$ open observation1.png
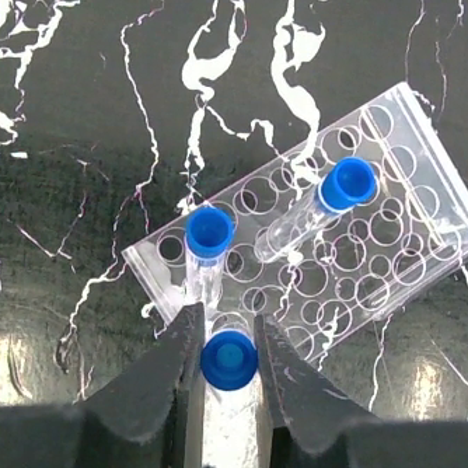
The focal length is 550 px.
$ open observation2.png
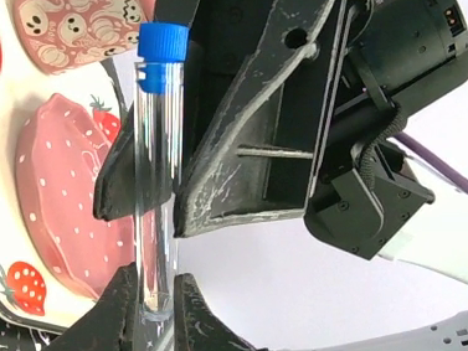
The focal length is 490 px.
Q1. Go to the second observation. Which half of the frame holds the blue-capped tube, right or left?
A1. left

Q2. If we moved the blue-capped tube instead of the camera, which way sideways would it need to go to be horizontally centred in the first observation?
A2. left

